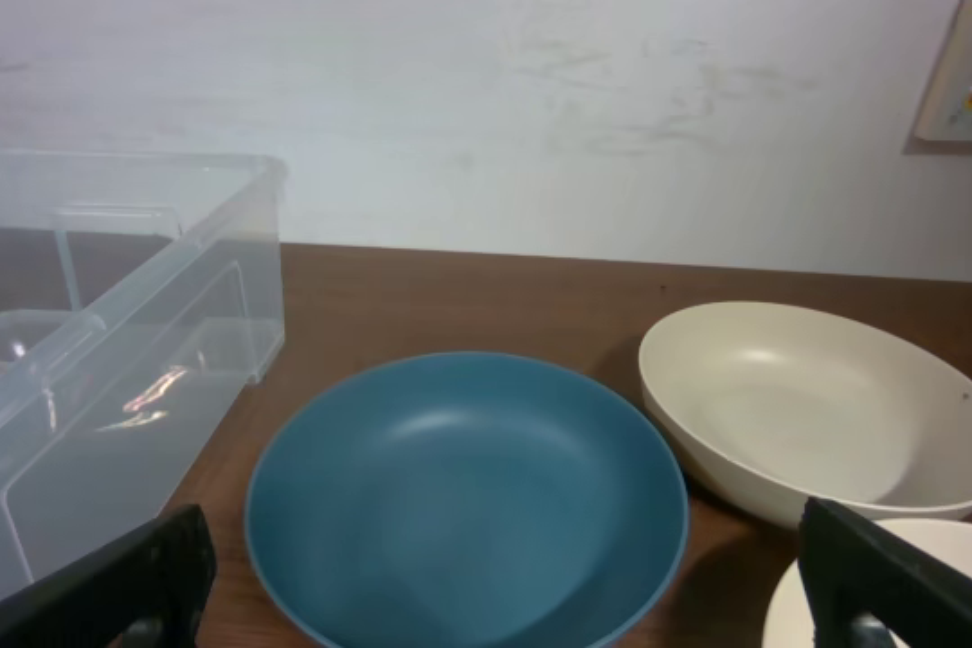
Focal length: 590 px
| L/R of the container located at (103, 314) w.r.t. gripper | Left. |
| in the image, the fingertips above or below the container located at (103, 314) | Below. |
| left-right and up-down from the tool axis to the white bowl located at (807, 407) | 21.7 cm right / 15.0 cm down. |
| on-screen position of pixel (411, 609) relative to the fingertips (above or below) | Below. |
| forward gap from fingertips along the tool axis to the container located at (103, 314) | 14.0 cm. |
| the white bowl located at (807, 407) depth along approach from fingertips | 27.2 cm. |
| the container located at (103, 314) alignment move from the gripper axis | 15.7 cm left / 2.3 cm down. |
